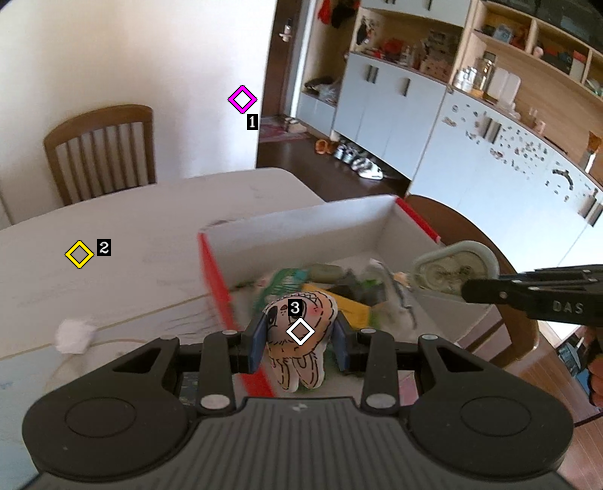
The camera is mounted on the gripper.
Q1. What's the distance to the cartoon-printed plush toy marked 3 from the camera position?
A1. About 13 cm.

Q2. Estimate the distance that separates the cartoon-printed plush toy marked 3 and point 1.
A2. About 125 cm.

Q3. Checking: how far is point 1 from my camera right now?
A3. About 112 cm.

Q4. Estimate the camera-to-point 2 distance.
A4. About 34 cm.

